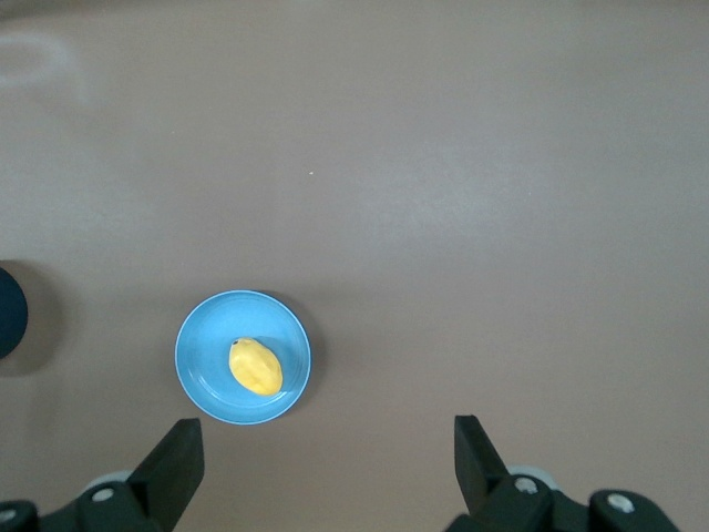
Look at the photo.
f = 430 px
(1) Is the statement that the yellow potato outsizes the plate located at <235, 315> in real life untrue?
A: no
B: yes
Solution: B
(2) Scanned at equal distance, which of the yellow potato or the plate located at <235, 315> would fill fewer pixels of a time-of-flight sensor's image?
A: the plate
B: the yellow potato
Solution: B
